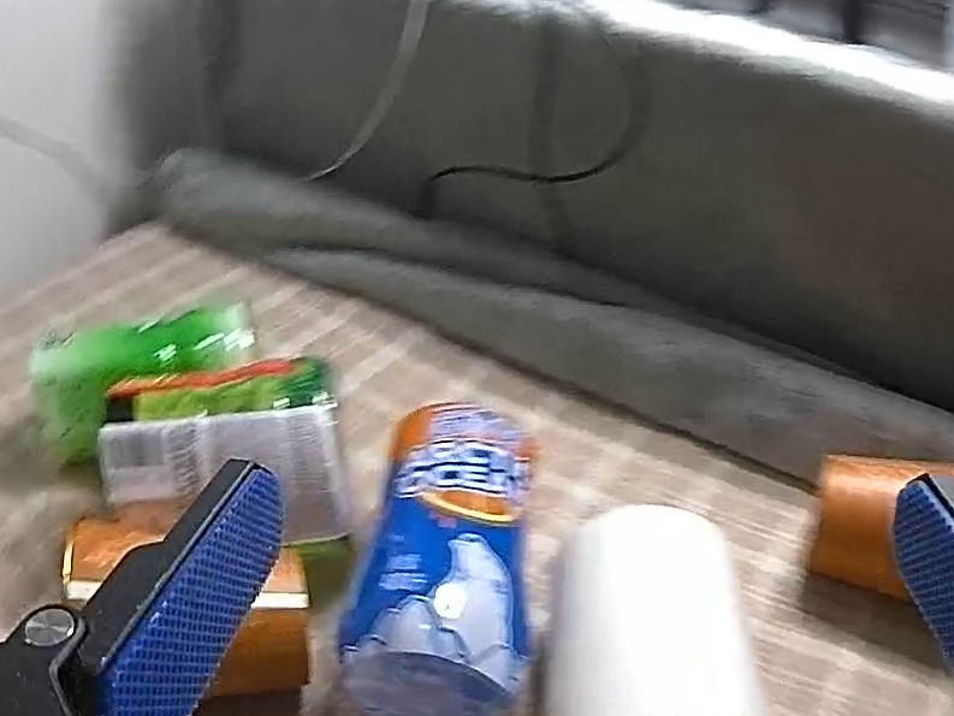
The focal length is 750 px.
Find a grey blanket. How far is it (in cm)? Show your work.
Location: (760, 401)
Endpoints: (720, 446), (759, 339)
Span in the image = √((759 − 720)² + (446 − 339)²) = 114 px
Physical span ≈ 5.9 cm
Depth = focal length × physical span ÷ span in the image = 750 × 5.9 ÷ 114 = 38.8 cm
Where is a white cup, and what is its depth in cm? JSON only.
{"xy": [653, 699], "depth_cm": 17.8}
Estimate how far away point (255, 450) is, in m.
0.24
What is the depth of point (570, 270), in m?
0.43
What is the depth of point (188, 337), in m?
0.31
